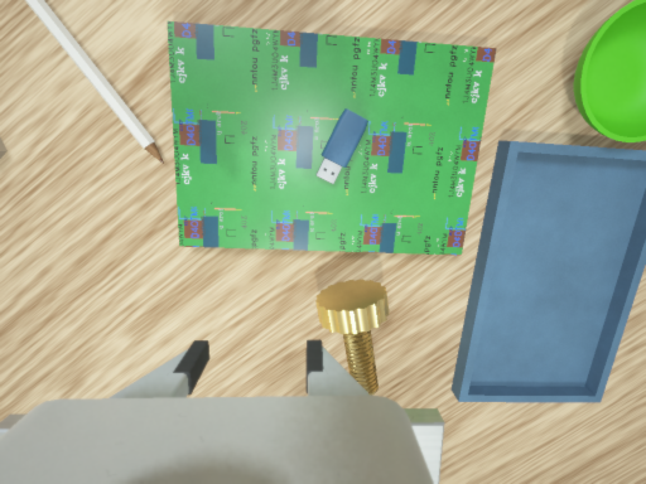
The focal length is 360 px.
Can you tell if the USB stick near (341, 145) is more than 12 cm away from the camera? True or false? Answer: True
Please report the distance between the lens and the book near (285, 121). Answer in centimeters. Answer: The z-distance from the camera to the book near (285, 121) is 22 cm.
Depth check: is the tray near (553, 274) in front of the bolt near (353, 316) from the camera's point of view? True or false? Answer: False
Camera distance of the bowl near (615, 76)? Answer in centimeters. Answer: Relative to the camera, the bowl near (615, 76) sits at a depth of 24 cm.
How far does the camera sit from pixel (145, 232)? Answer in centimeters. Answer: Along the camera's viewing axis, pixel (145, 232) is 25 cm out.
